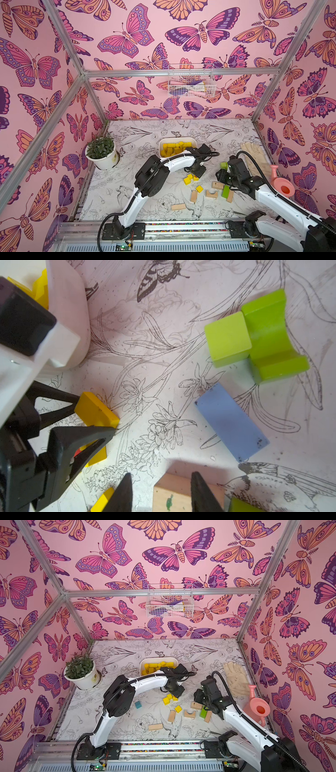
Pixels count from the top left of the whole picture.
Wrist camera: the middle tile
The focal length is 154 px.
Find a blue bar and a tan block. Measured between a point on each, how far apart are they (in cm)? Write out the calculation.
Blue bar: at (230, 421), depth: about 13.1 cm
Tan block: at (171, 499), depth: about 13.4 cm
Gap across the image: about 8.1 cm
Depth gap = 13.4 - 13.1 = 0.3 cm
Straight-line distance = sqrt(gap across the image^2 + depth gap^2) = sqrt(8.1^2 + 0.3^2) = 8.1 cm
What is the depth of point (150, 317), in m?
0.186
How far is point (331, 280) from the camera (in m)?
0.122
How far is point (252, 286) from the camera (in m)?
0.144
